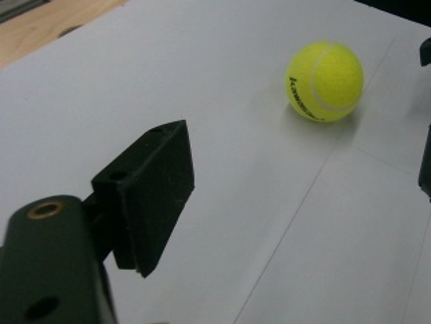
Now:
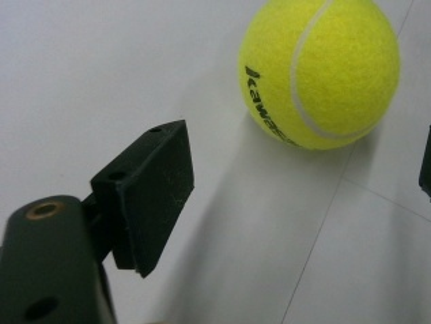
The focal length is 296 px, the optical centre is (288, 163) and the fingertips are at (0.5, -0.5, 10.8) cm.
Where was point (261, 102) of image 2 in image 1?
[296, 92]
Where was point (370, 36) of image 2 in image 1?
[346, 62]
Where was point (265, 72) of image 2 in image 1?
[299, 78]
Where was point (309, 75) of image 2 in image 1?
[319, 78]
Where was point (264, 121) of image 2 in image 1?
[297, 103]
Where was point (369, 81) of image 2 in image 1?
[345, 81]
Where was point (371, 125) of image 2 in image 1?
[351, 106]
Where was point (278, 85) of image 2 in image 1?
[304, 83]
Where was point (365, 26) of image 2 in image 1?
[343, 58]
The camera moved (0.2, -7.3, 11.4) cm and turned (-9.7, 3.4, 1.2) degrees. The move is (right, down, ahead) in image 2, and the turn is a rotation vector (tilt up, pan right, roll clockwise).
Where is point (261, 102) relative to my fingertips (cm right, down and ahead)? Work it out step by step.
In image 1: (296, 92)
Lens distortion: small
With the camera's turn undone = (296, 92) rotated by (9.7, -3.4, -1.2) degrees = (276, 36)
Shift in y = 36 − 102 = -66 px
Pixels from centre = 36 − 163 = -127 px
Depth = (focal length × move down − pixels from centre × move ahead) / shift = (296 × (-7.3) − (-127) × 11.4) / (-66) = (-2160.8 − (-1447.8)) / (-66) = -713 / (-66) = 10.8 cm
Right of the camera = (x − centre x) × depth / focal length = (261 − 288) × 10.8 / 296 = -1.0 cm
Down from the camera = (y − centre y) × depth / focal length = (102 − 163) × 10.8 / 296 = -2.2 cm
From the fingertips = (right, down, depth) − fingertips = (-1.0, -2.2, 10.8) − (0.5, -0.5, 10.8) = (-1.5, -1.7, 0.0) cm
Between the fingers? maybe
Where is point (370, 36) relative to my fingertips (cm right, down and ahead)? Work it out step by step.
In image 1: (346, 62)
Lens distortion: small
With the camera's turn undone = (346, 62) rotated by (9.7, -3.4, -1.2) degrees = (329, 2)
Shift in x = 329 − 370 = -41 px
Pixels from centre = 329 − 288 = 41 px
Depth = (focal length × move right − pixels from centre × move ahead) / shift = (296 × 0.2 − 41 × 11.4) / (-41) = (59.2 − 467.4) / (-41) = -408.2 / (-41) = 10.0 cm
Right of the camera = (x − centre x) × depth / focal length = (370 − 288) × 10.0 / 296 = 2.8 cm
Down from the camera = (y − centre y) × depth / focal length = (36 − 163) × 10.0 / 296 = -4.3 cm
From the fingertips = (right, down, depth) − fingertips = (2.8, -4.3, 10.0) − (0.5, -0.5, 10.8) = (2.3, -3.8, -0.8) cm
Between the fingers? no
